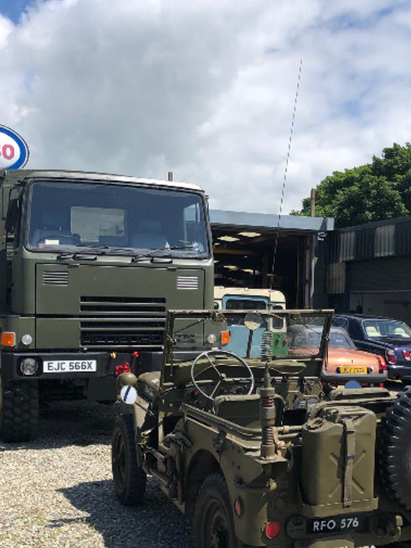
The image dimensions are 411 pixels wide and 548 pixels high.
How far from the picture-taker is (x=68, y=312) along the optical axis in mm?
7462

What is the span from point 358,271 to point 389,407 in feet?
61.1

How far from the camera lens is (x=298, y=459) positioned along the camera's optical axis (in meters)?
3.47

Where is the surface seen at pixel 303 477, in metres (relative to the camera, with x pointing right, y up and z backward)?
(0.50, -1.04, -3.41)

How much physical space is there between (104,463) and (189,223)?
2912 millimetres

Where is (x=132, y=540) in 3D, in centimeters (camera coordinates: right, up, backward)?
(-53, -190, -478)

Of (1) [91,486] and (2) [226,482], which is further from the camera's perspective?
(1) [91,486]

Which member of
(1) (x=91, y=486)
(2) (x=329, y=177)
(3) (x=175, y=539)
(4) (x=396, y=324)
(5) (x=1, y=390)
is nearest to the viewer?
(3) (x=175, y=539)

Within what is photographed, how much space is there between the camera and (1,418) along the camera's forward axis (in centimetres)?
772

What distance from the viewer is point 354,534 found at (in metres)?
3.55

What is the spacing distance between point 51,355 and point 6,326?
582 millimetres

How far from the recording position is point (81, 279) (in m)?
7.46

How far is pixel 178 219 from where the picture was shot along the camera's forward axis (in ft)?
26.6

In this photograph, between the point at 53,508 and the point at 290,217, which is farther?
the point at 290,217

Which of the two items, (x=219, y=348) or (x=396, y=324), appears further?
(x=396, y=324)

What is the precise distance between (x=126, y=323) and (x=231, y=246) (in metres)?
16.2

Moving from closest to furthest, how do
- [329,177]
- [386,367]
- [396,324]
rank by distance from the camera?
[386,367], [396,324], [329,177]

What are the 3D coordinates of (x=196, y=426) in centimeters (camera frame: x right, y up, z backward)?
(-6, -93, -410)

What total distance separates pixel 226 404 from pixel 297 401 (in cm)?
61

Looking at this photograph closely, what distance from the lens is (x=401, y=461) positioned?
3444 mm

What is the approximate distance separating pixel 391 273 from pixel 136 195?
13.7 m

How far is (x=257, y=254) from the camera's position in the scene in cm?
2524

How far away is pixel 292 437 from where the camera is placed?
3506 millimetres
